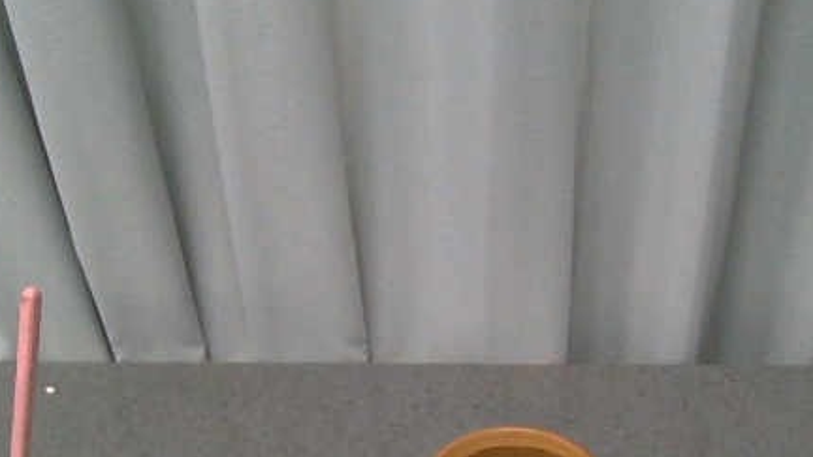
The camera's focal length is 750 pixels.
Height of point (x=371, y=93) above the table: 221 mm
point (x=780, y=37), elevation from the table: 252 mm
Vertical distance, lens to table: 352 mm
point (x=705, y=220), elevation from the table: 126 mm
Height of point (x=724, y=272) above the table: 62 mm
